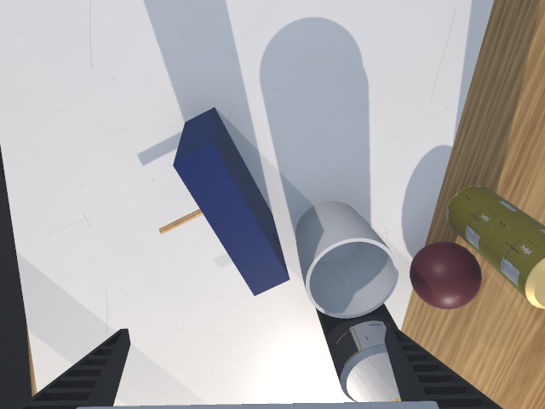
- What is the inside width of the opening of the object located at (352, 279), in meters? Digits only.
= 0.072
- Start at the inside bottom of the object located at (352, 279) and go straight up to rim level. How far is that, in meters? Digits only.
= 0.077
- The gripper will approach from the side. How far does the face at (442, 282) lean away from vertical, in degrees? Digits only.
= 53
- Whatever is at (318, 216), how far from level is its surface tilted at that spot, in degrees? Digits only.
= 85
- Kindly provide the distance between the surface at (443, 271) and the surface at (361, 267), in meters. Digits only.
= 0.074
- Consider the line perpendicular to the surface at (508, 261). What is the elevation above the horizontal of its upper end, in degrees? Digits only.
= 0
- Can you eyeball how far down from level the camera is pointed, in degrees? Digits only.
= 65
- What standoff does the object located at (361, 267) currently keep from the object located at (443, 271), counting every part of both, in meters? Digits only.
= 0.047
